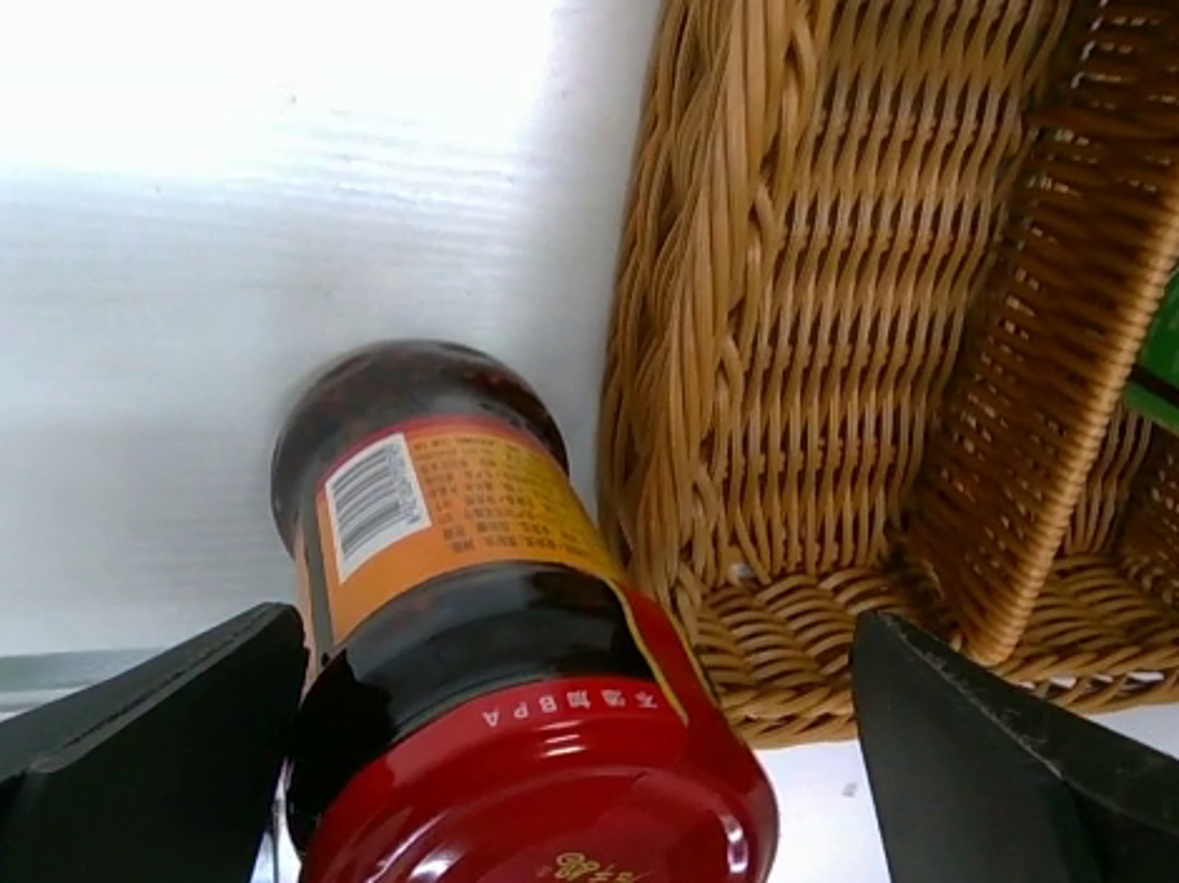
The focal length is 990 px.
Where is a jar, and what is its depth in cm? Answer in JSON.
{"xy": [482, 663], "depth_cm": 12.3}
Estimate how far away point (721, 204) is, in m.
0.17
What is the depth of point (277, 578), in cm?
24.5
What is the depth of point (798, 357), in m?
0.25
